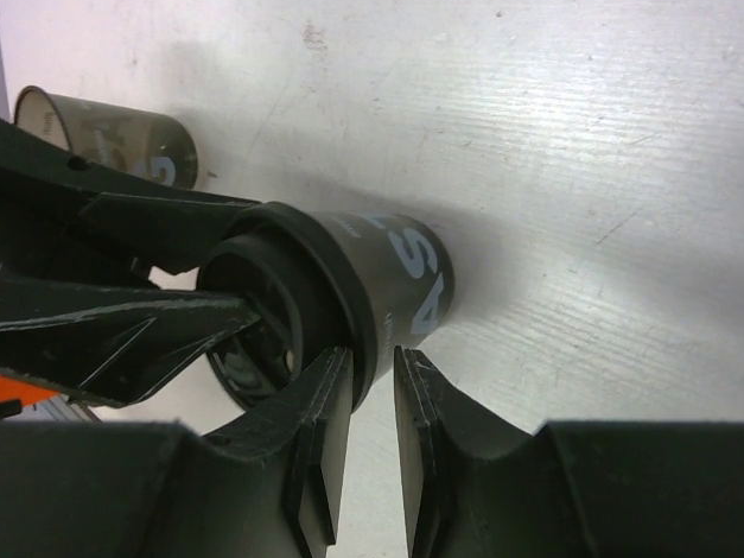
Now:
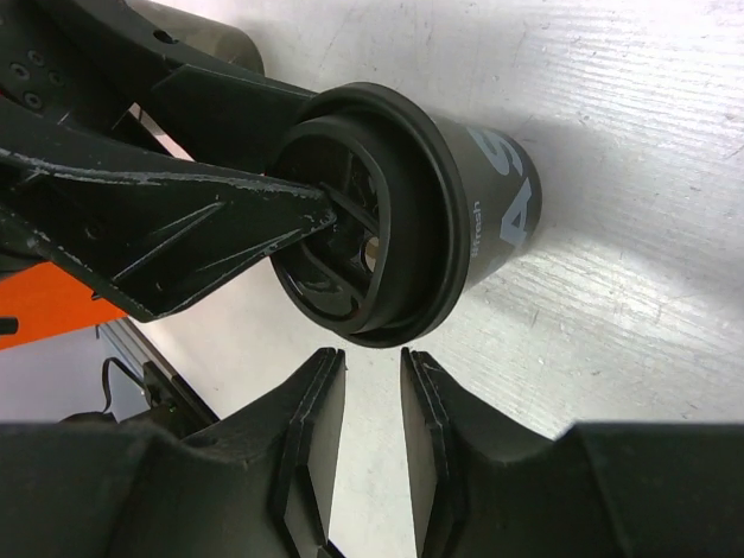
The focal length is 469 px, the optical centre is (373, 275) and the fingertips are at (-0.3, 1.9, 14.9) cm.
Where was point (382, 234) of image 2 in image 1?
[296, 347]
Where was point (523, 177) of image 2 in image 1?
[437, 274]
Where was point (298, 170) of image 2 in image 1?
[222, 281]
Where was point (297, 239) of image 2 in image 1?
[230, 334]
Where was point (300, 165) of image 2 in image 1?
[224, 277]
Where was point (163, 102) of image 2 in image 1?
[93, 222]
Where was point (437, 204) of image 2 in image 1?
[343, 322]
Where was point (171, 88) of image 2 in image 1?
[96, 212]
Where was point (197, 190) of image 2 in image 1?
[129, 314]
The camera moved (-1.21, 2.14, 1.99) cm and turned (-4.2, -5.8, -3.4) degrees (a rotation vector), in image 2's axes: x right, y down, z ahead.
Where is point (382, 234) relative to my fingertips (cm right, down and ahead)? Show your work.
Match in image 1: (296, 347)
Lens distortion: small
Without the rotation = (296, 347) rotated by (4.2, 5.8, 3.4) degrees = (342, 308)
Shift in y = 308 - 234 = 74 px
Pixels from centre = 308 - 275 = 33 px
Depth = (focal length · move down - pixels from centre · move ahead) / shift = (469 · 2.14 - 33 · 1.99) / 74 = (1003.66 - 65.67) / 74 = 937.99 / 74 = 12.7 cm
Right of the camera = (x - centre x) · depth / focal length = (382 - 373) · 12.7 / 469 = 0.2 cm
Down from the camera = (y - centre y) · depth / focal length = (234 - 275) · 12.7 / 469 = -1.1 cm
Offset = (right, down, depth) - fingertips = (0.2, -1.1, 12.7) - (-0.3, 1.9, 14.9) = (0.5, -3.0, -2.2) cm
Is that point where the fingertips would close? no
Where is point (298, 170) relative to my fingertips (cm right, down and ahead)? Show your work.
Match in image 1: (222, 281)
Lens distortion: small
Without the rotation = (222, 281) rotated by (4.2, 5.8, 3.4) degrees = (274, 240)
Shift in y = 240 - 170 = 70 px
Pixels from centre = 240 - 275 = -35 px
Depth = (focal length · move down - pixels from centre · move ahead) / shift = (469 · 2.14 - (-35) · 1.99) / 70 = (1003.66 - (-69.65)) / 70 = 1073.31 / 70 = 15.3 cm
Right of the camera = (x - centre x) · depth / focal length = (298 - 373) · 15.3 / 469 = -2.4 cm
Down from the camera = (y - centre y) · depth / focal length = (170 - 275) · 15.3 / 469 = -3.4 cm
Offset = (right, down, depth) - fingertips = (-2.4, -3.4, 15.3) - (-0.3, 1.9, 14.9) = (-2.1, -5.3, 0.4) cm
Is that point where the fingertips would close? no
